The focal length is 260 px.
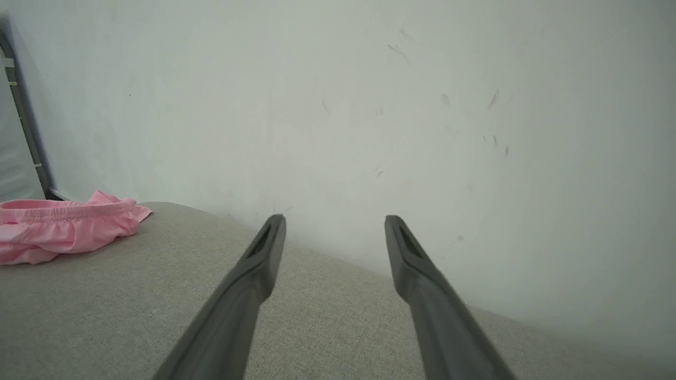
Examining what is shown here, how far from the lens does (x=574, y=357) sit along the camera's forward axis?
0.271 meters

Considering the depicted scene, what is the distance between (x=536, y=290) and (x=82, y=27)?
1.268m

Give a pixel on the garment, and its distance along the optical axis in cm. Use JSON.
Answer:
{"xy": [58, 227], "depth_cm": 32.3}

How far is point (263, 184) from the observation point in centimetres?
58.8

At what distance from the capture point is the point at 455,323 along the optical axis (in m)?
0.061

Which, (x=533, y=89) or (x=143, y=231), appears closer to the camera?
(x=533, y=89)

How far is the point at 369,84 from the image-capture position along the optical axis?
0.405 m

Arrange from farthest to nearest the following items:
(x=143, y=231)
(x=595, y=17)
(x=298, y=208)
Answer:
(x=298, y=208)
(x=143, y=231)
(x=595, y=17)

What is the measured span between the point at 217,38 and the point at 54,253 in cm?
45.0

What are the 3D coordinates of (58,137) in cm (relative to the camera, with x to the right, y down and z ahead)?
(-122.7, -22.6, 108.7)

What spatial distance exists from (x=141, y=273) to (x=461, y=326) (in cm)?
38.8

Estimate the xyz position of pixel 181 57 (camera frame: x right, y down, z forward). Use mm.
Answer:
(-345, -294, 569)

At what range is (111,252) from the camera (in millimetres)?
358

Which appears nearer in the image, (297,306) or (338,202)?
(297,306)

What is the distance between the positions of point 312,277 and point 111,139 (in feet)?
3.021

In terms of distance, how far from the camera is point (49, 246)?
323mm

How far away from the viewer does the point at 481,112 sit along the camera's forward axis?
0.348 metres

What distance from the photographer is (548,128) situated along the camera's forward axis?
1.047ft
